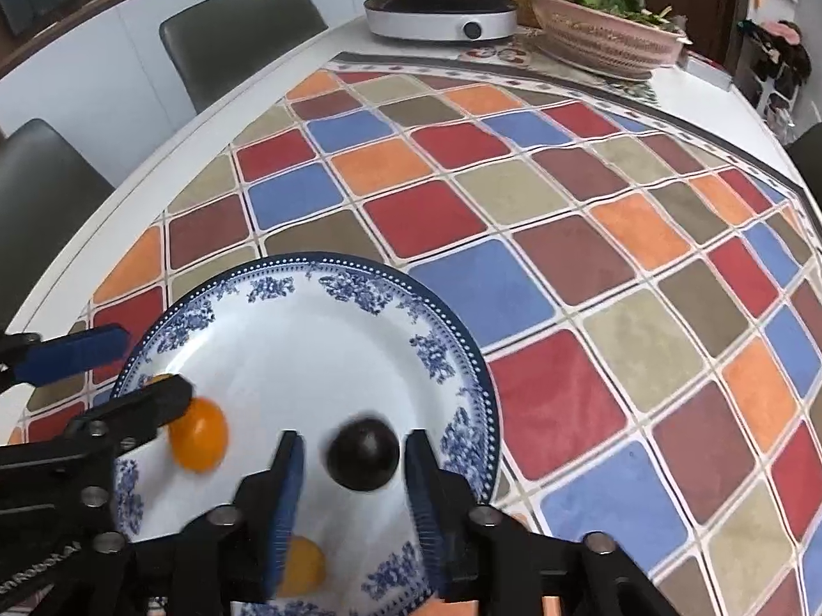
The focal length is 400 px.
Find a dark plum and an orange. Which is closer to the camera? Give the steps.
Dark plum: at (364, 454), depth ≈ 10.8 cm
Orange: at (199, 434), depth ≈ 18.2 cm
Depths: 10.8 < 18.2
Closer: dark plum
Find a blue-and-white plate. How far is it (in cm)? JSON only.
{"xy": [332, 271], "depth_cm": 23.1}
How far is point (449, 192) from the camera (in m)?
0.27
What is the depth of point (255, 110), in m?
0.41
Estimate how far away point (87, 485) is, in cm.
8.3
